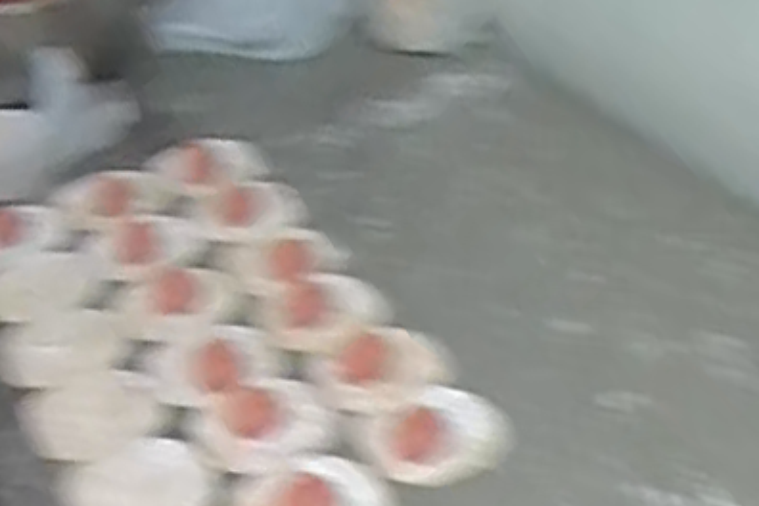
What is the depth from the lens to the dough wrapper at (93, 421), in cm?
76.5
